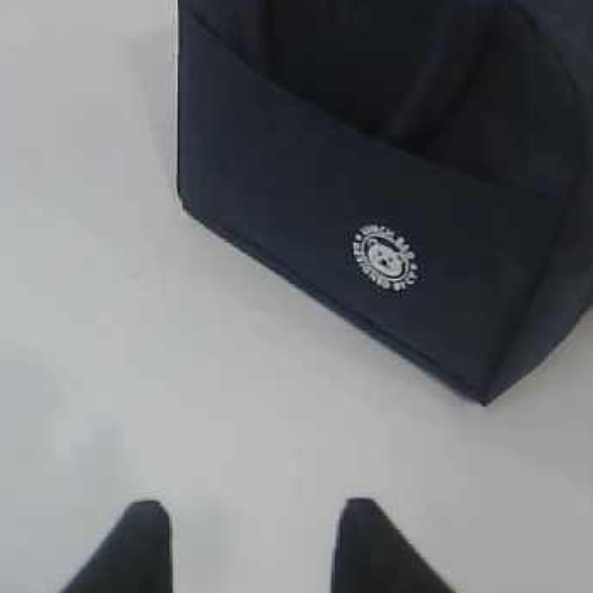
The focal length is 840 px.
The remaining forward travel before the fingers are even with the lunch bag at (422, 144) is 23.4 cm.
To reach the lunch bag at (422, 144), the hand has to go right.
